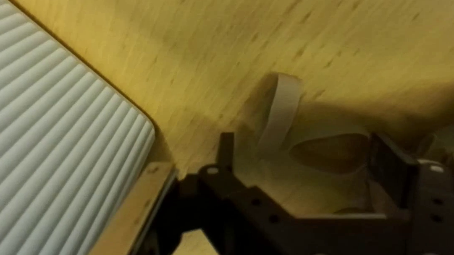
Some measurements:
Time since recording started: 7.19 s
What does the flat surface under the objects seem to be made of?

Light-coloured wood

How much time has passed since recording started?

7.19 s

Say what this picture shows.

A black gripper is over a light wooden surface, near a small pale strip and a white ridged object.

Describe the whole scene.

A light wood-grain surface fills most of the view, with a white ridged object with a rounded corner on the left and a piece of wood at the lower left. A black gripper reaches in from the bottom, and a short pale strip sits just beyond it. Next to the strip is a blurry brownish rounded shape, and the right side is in shadow.

Give me the width of the tan strip at x=281, y=111, please.

14 millimeters

